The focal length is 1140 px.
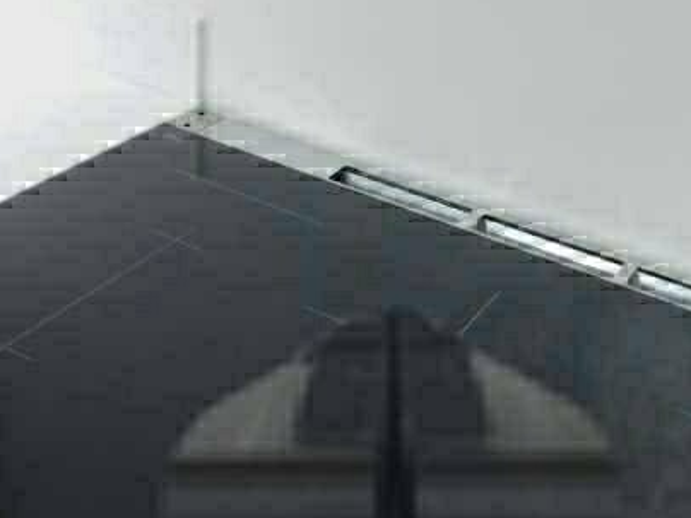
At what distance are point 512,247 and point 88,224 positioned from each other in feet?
1.097

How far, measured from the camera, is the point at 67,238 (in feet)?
2.847

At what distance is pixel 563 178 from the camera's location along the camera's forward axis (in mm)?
927

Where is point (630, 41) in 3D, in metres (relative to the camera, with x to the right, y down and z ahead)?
(0.213, -0.163, 0.848)

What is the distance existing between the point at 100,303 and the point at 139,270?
51 millimetres

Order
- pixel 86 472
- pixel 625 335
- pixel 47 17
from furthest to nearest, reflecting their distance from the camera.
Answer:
pixel 47 17
pixel 625 335
pixel 86 472

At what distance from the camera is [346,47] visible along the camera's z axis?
0.975 m

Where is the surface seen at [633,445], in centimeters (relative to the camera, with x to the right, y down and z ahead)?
(18.5, 12.0, 72.0)

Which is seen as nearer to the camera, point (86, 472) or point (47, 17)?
point (86, 472)

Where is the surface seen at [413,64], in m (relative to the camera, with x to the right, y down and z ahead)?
(0.056, -0.162, 0.950)

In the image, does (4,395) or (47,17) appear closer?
(4,395)

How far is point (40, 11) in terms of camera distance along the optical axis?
3.696 ft

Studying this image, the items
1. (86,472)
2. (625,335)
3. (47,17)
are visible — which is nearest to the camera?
(86,472)

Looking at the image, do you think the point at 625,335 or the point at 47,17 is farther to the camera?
the point at 47,17

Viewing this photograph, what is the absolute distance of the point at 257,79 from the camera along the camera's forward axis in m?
1.036

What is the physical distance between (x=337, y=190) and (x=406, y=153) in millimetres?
71

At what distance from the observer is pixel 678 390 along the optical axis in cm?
77.4

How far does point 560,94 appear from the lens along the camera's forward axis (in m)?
0.896

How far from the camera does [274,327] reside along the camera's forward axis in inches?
31.24

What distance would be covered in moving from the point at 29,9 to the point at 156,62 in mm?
149

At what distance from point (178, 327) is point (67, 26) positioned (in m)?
0.456

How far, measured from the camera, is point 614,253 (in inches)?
36.31

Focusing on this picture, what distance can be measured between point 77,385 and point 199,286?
0.458ft
